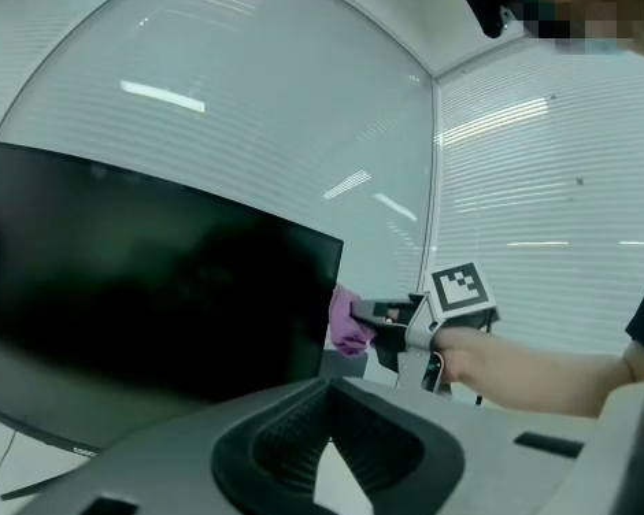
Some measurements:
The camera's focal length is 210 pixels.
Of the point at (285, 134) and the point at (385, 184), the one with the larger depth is the point at (385, 184).
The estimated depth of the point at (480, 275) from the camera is 18.8 centimetres.
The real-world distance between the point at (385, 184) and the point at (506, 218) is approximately 39.3 centimetres.
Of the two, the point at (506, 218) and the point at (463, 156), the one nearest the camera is the point at (506, 218).
